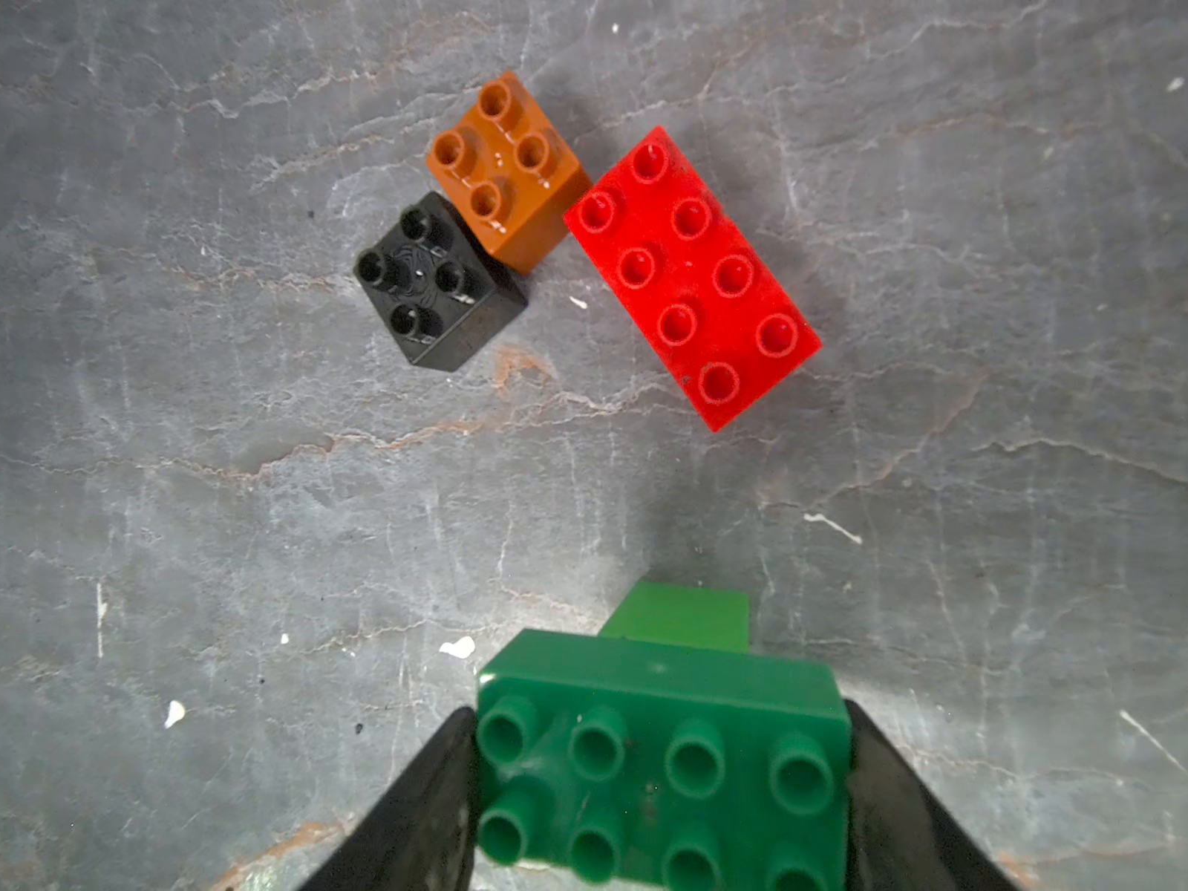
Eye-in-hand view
Measured in 3D, the distance from the green brick at pixel (666, 759) to the orange brick at pixel (513, 177) is 5 in.
Between the green brick at pixel (666, 759) and the orange brick at pixel (513, 177), the one lying at greater depth is the orange brick.
